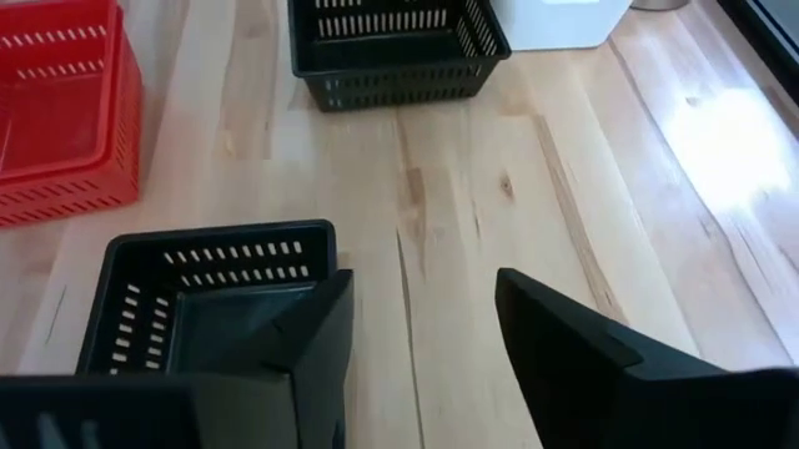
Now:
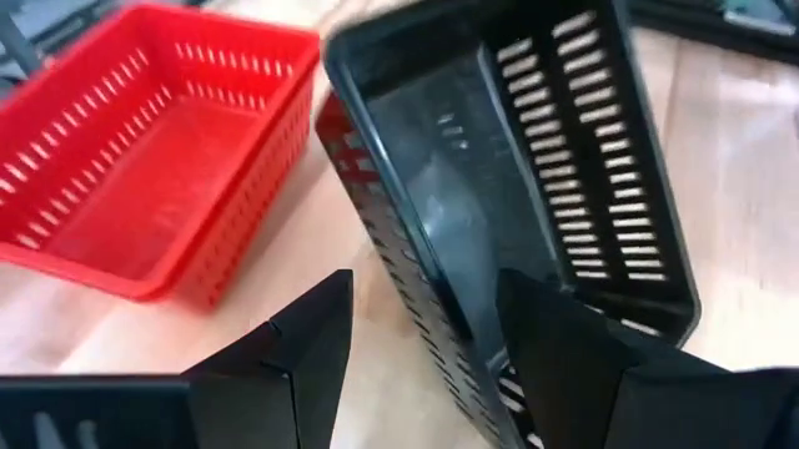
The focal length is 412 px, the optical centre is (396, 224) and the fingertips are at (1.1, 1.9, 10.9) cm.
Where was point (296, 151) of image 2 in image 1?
[138, 90]
